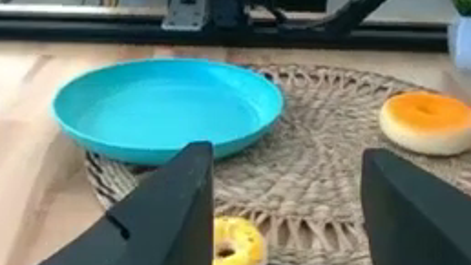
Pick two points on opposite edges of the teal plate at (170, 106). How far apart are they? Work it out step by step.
Real size: about 17.3 cm
Edge pixels: (59, 124), (281, 96)
Size in the image = sqrt((281 - 59)^2 + (124 - 96)^2) = 224 px
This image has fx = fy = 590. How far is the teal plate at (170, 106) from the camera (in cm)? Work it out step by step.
Depth = focal length * real size / size in the image = 590 * 17.3 / 224 = 45.6 cm
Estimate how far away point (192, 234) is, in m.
0.076
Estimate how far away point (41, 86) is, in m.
0.534
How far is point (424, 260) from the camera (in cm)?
8.0
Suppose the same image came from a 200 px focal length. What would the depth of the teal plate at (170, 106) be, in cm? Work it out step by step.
Depth = focal length * real size / size in the image = 200 * 17.3 / 224 = 15.4 cm
